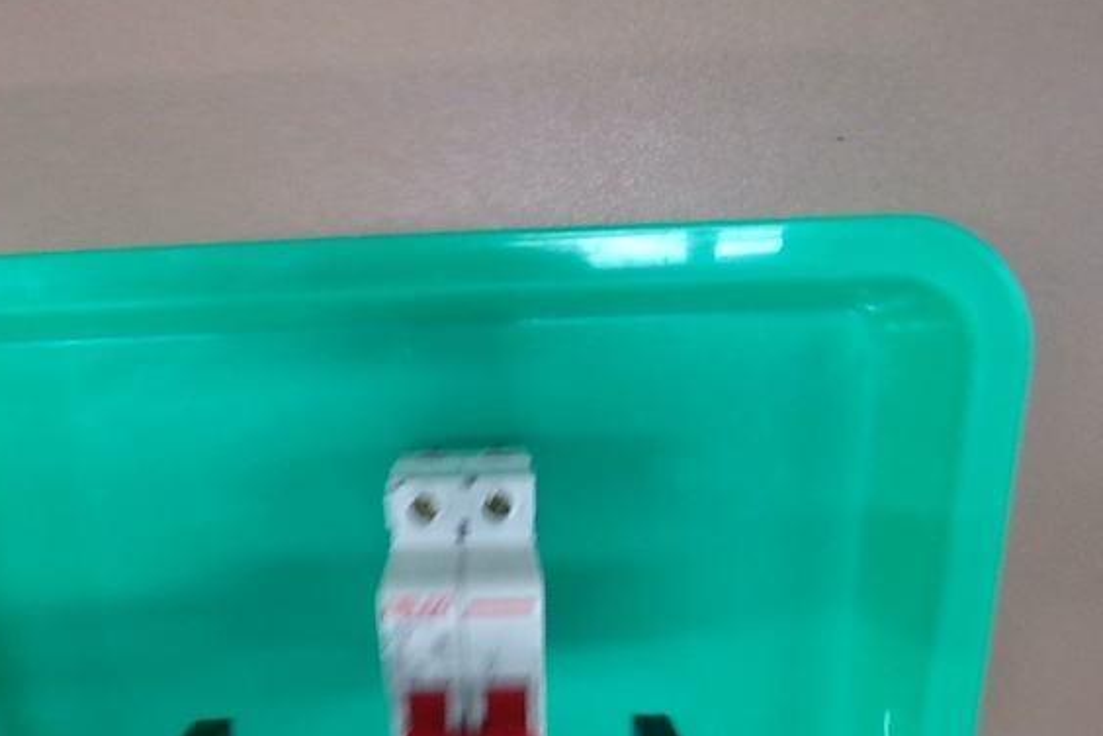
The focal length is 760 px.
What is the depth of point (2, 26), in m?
0.20
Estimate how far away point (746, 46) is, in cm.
19.2
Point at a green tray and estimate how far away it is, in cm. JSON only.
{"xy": [122, 453], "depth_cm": 22.5}
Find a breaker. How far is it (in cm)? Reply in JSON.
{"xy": [462, 635], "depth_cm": 17.0}
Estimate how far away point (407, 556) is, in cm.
17.7
